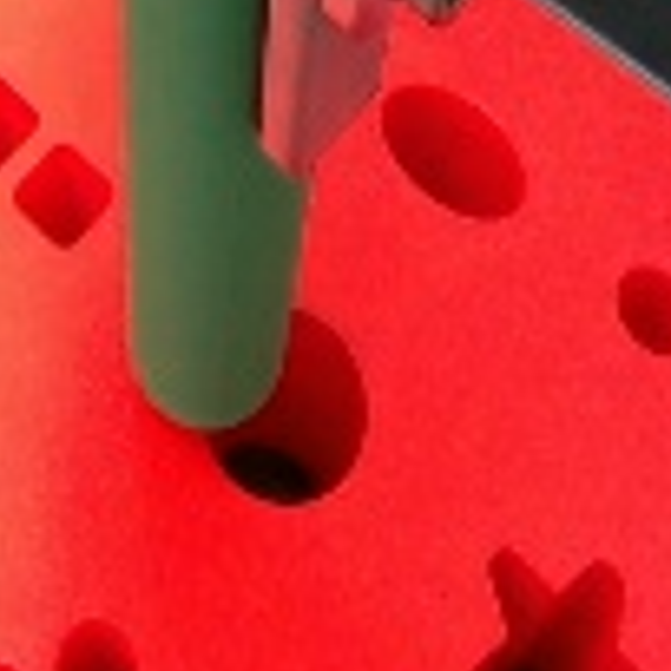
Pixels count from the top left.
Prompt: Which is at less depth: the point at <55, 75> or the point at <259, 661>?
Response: the point at <259, 661>

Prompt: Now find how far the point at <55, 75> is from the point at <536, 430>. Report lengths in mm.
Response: 127 mm

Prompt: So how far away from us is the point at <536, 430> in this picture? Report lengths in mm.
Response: 227 mm

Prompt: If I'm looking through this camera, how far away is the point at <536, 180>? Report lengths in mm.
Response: 255 mm

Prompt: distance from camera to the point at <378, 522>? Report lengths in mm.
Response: 212 mm

